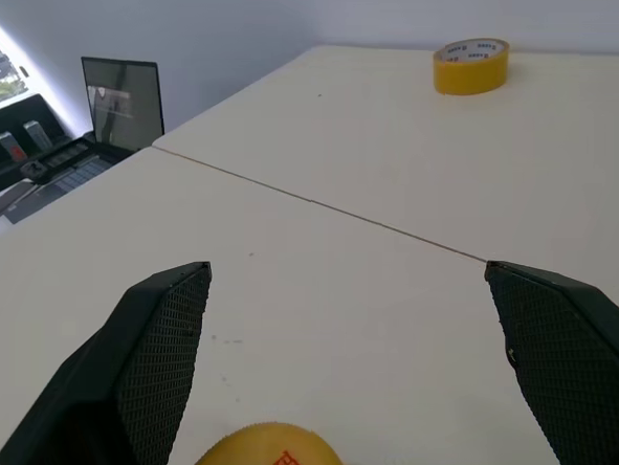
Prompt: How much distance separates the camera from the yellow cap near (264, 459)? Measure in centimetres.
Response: 8.8 centimetres

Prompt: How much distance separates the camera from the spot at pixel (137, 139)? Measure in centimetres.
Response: 86.3 centimetres

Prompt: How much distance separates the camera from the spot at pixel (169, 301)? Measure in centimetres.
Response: 7.6 centimetres

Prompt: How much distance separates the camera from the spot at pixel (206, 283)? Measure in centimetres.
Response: 10.1 centimetres

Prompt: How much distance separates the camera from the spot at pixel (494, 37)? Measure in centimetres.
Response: 54.9 centimetres

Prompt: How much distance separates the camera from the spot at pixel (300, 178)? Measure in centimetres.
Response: 42.7 centimetres

